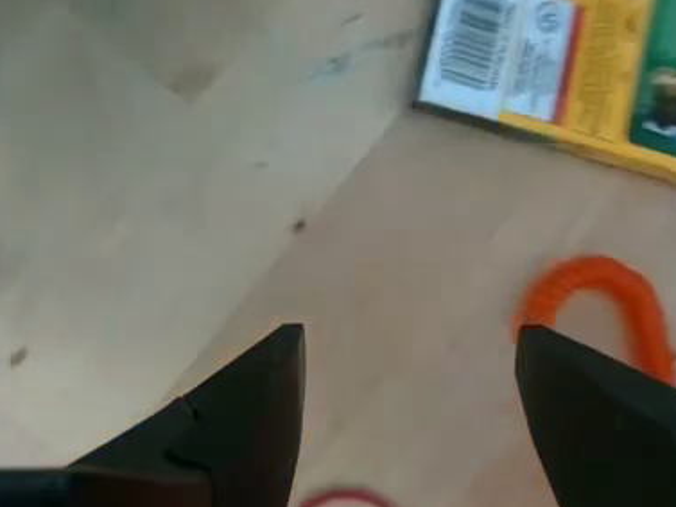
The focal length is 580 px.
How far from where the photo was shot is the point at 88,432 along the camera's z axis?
163mm

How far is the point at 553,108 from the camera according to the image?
0.549 ft

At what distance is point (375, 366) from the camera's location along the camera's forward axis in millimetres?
175

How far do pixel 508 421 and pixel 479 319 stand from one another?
3.4 centimetres

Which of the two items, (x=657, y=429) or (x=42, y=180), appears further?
(x=42, y=180)

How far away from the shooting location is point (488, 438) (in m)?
0.18

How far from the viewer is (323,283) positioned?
171 millimetres

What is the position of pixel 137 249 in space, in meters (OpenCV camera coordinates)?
(-0.055, -0.001, 0.163)

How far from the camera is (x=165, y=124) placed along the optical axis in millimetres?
162

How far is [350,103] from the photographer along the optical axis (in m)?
0.17

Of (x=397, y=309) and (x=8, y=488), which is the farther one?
(x=397, y=309)

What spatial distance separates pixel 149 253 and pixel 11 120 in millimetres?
50

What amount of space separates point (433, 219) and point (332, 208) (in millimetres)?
31

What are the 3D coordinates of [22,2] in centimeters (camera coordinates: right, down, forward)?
(-8.4, -6.7, 15.5)

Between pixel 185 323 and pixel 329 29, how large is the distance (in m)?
0.09

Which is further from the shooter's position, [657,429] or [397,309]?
[397,309]

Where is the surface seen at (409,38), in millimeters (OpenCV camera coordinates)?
(22, -64, 171)

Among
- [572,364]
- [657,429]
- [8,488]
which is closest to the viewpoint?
[8,488]

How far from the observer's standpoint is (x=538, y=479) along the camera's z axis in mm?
185

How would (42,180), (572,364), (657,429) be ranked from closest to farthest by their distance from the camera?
(657,429)
(572,364)
(42,180)

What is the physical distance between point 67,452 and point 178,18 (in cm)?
12.4

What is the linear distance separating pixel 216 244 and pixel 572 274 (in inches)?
4.31

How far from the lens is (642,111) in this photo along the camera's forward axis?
17.1cm
